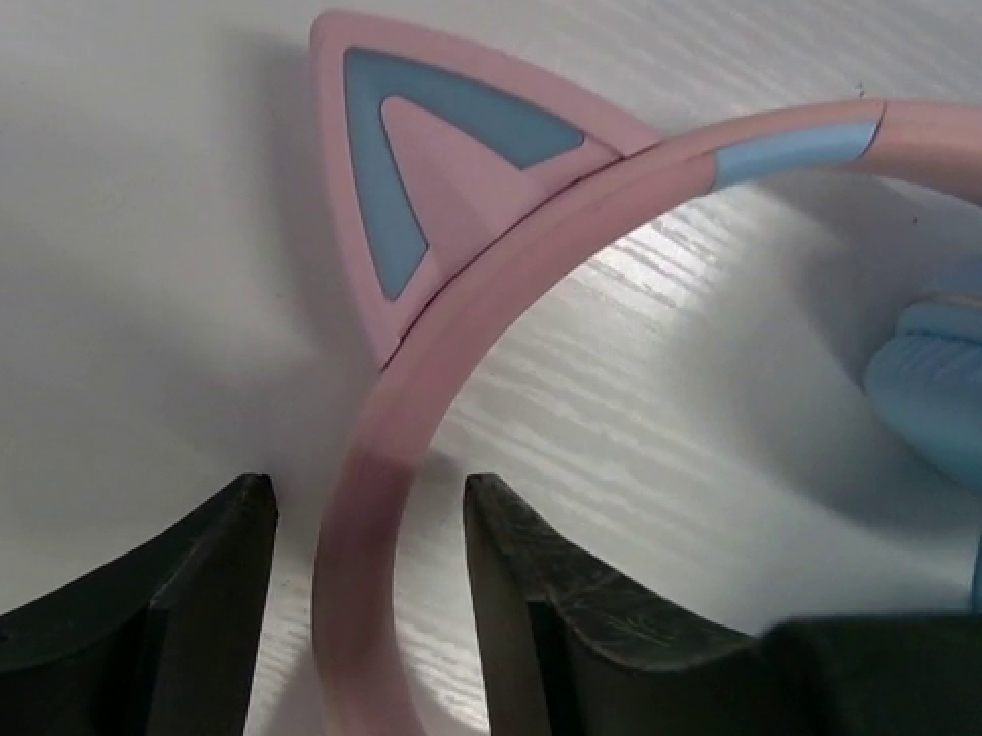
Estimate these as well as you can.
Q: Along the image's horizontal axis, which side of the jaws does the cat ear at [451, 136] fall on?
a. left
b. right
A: b.
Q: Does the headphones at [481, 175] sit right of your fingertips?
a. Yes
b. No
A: a.
